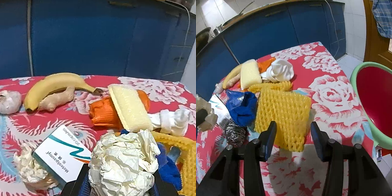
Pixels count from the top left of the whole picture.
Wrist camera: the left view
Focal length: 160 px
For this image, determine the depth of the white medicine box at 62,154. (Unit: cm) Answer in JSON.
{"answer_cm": 16.3}
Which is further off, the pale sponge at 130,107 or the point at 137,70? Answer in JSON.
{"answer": "point at 137,70"}
